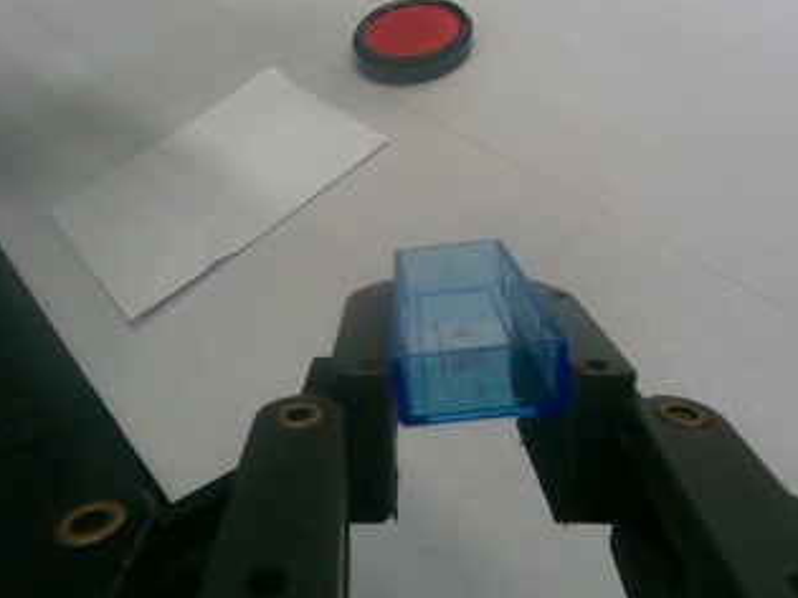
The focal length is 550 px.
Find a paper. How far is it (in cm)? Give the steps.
Location: (193, 201)
Edges: (91, 265), (331, 109)
Size in pixels = sqrt((331 - 91)^2 + (265 - 109)^2) = 286 px
Physical size: about 14.4 cm
Depth = focal length * physical size / size in pixels = 550 * 14.4 / 286 = 27.7 cm
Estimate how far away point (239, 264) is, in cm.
24.5
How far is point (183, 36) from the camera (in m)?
0.368
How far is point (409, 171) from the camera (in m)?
0.264
